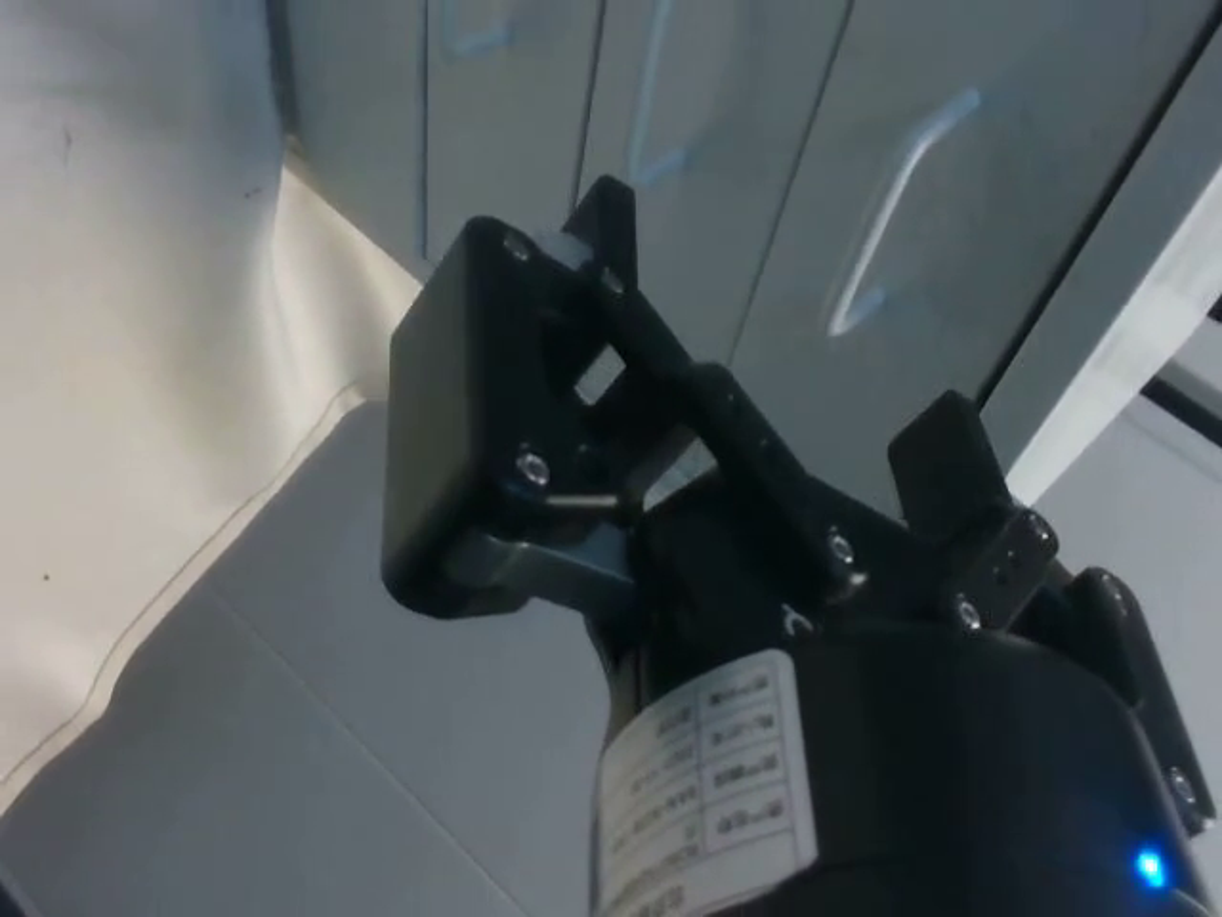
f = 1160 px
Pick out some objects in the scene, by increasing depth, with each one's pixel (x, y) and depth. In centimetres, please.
gray metal cabinet: [955, 151]; 28.5 cm
gray metal cabinet: [705, 107]; 33.3 cm
gray metal cabinet: [508, 81]; 38.8 cm
gray metal cabinet: [354, 69]; 44.9 cm
white cloth: [184, 319]; 53.8 cm

